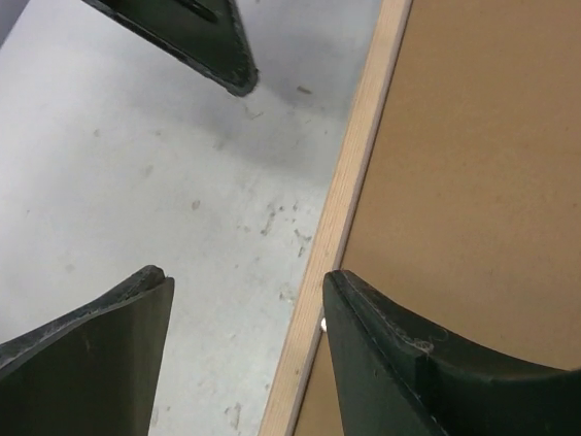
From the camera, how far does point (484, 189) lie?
0.244 metres

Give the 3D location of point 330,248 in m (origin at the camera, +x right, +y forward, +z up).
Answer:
(0.021, 0.250, -0.017)

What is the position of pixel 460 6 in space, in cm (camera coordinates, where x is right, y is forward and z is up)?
(10.1, 27.5, 12.6)

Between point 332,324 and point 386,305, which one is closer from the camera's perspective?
point 386,305

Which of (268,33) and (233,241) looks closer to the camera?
(233,241)

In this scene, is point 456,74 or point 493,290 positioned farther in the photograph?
point 456,74

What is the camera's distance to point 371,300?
4.39 inches

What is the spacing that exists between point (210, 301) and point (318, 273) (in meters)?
0.085

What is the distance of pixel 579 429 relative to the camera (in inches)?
1.62

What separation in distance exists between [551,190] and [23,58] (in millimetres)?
508

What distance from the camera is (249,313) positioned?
0.279m

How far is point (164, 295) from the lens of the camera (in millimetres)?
139

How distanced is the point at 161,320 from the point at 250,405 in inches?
5.97

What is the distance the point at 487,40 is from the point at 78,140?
330 mm

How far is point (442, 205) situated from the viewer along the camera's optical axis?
0.249 m

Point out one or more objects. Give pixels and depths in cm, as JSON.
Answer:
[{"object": "backing panel", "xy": [542, 161], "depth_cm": 23.8}]

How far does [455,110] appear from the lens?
0.850ft

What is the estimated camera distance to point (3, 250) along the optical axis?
391 mm
